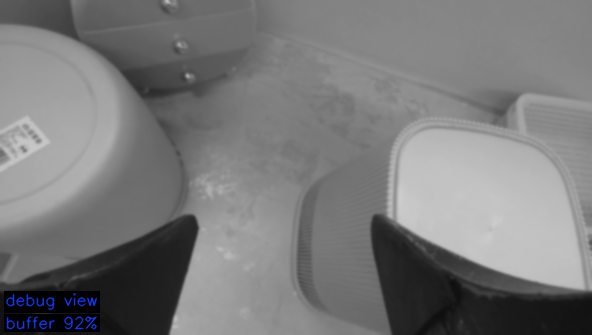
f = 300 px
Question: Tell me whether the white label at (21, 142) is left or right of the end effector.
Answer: Left

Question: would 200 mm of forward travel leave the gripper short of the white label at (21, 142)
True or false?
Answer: False

